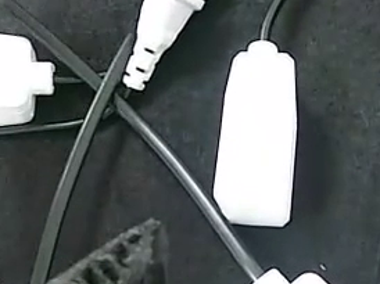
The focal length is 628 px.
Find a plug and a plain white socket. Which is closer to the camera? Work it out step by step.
Plug: pixel (164, 8), depth: about 21.2 cm
Plain white socket: pixel (260, 132), depth: about 18.2 cm
Comparison: 18.2 < 21.2
Answer: plain white socket
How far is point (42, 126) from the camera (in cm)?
22.3
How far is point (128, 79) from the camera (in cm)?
21.9
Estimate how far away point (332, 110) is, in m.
0.205
